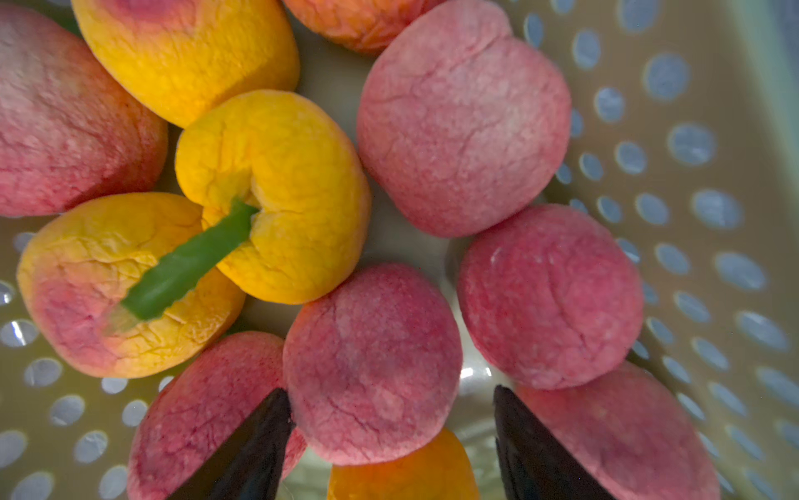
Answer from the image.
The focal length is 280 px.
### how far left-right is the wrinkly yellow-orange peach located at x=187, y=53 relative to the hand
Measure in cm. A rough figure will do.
6 cm left to line up with the wrinkly yellow-orange peach located at x=187, y=53.

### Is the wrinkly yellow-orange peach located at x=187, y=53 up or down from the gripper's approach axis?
For pointing at the wrinkly yellow-orange peach located at x=187, y=53, the required vertical shift in gripper coordinates is up.

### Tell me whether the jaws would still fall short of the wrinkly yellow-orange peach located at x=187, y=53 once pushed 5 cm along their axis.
no

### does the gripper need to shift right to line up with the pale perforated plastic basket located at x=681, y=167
yes

